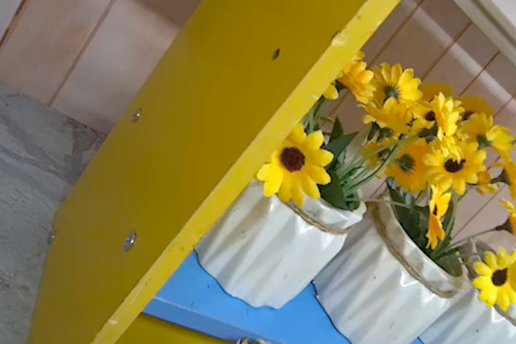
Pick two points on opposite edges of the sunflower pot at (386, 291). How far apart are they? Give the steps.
Real span ≈ 7.7 cm
Edge pixels: (339, 330), (418, 248)
Span in the image = √((418 - 339)² + (330 - 248)²) = 114 px
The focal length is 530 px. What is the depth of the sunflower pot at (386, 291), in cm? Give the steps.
Depth = focal length × real span / span in the image = 530 × 7.7 / 114 = 35.8 cm
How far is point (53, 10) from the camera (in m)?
0.515
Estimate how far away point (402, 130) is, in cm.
32.5
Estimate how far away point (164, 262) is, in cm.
25.8
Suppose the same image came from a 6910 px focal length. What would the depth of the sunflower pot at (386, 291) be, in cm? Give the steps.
Depth = focal length × real span / span in the image = 6910 × 7.7 / 114 = 466.7 cm
